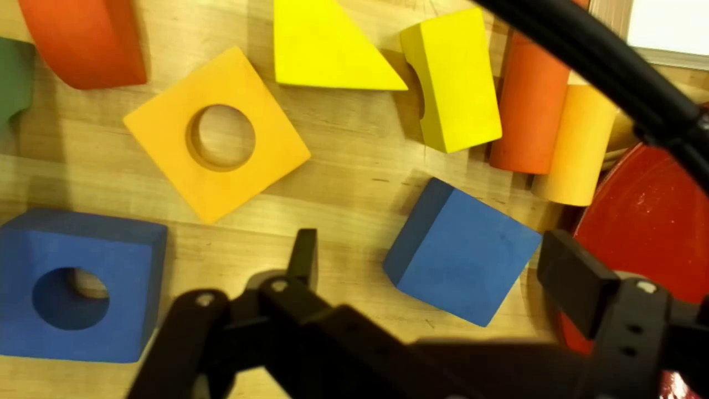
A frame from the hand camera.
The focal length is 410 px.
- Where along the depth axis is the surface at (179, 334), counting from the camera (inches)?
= 3.6
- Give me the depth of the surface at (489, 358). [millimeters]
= 89
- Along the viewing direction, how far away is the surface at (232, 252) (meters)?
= 0.274
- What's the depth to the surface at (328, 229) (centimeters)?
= 28.4
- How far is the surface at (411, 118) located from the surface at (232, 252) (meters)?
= 0.152
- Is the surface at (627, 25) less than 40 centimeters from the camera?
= yes
